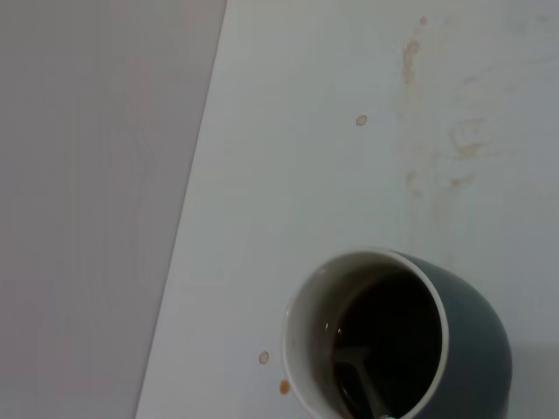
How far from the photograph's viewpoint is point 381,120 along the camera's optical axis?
37.3 cm

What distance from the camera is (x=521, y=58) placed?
0.326m

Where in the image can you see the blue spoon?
(376, 404)

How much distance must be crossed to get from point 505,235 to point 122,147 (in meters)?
0.284

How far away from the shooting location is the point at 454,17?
0.366 metres

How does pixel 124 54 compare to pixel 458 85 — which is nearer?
pixel 458 85

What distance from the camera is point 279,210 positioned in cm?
40.0

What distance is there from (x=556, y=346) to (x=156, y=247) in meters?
0.300

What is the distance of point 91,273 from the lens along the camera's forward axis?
39.1 cm

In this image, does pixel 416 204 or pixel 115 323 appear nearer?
pixel 416 204

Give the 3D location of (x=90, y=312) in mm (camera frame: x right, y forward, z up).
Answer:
(-133, 389, -74)

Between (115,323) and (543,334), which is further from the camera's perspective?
(115,323)

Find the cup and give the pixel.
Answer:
(468, 333)

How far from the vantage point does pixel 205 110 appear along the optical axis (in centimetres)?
49.7

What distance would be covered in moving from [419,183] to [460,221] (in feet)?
0.124

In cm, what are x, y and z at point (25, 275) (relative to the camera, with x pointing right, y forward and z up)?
(-16.1, 35.0, -4.1)

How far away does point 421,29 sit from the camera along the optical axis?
379mm

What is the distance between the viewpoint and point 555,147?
0.295 meters

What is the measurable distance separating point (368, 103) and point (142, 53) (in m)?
0.194
